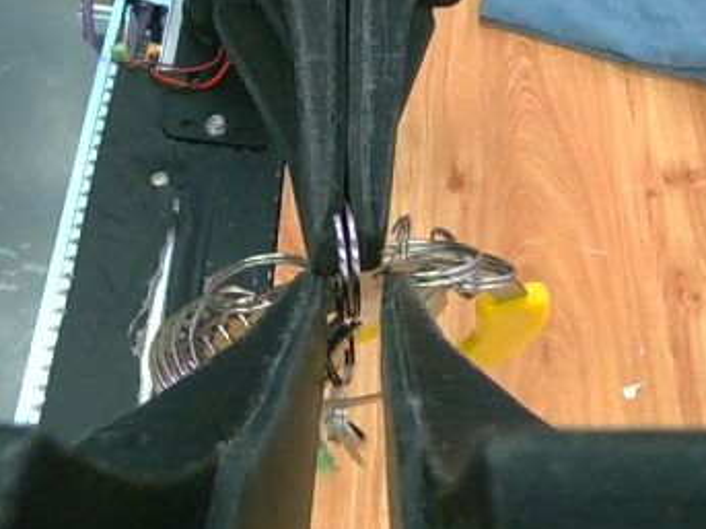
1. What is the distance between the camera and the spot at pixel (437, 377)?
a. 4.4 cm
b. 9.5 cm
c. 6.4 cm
b.
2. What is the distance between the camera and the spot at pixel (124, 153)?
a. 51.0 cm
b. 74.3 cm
a.
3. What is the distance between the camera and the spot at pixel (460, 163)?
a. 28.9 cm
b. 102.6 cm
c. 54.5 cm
c.
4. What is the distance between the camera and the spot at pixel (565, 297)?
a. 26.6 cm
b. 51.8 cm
b.
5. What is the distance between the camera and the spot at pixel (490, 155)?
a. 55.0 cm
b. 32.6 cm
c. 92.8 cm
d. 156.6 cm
a.
